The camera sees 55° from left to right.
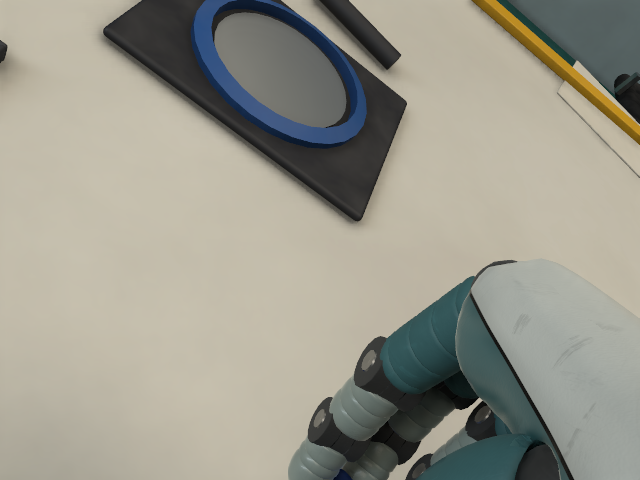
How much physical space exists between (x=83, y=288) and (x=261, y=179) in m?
0.15

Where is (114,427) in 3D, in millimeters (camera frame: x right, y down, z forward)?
(-95, 87, 285)

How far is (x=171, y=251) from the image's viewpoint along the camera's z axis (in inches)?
13.92

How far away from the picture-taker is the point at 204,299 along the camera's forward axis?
1.144ft

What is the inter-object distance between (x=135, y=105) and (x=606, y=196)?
57.4 centimetres

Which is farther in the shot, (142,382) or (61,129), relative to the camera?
(61,129)

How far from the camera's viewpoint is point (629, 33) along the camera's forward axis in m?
3.33

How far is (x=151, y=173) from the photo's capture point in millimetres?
376

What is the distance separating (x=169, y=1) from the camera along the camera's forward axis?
1.501 feet

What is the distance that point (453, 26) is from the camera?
753mm

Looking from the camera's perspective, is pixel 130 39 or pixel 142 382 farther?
pixel 130 39

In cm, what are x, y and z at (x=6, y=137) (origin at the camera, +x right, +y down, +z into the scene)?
(-17.1, -5.6, 33.4)

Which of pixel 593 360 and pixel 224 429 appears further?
pixel 224 429

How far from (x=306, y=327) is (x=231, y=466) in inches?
3.94

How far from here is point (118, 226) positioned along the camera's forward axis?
1.126 feet

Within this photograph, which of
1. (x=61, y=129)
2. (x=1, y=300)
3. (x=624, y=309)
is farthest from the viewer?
(x=61, y=129)

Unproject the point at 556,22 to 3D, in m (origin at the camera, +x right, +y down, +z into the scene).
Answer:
(1.311, -1.206, 3.405)

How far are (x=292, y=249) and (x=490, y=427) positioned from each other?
0.24 m

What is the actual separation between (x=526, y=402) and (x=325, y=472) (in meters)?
0.09

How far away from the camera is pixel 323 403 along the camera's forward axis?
18.5 centimetres

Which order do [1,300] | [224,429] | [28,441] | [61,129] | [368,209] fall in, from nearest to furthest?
[28,441] → [1,300] → [224,429] → [61,129] → [368,209]

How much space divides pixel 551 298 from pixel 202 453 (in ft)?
0.76

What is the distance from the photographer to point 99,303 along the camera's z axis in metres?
0.31
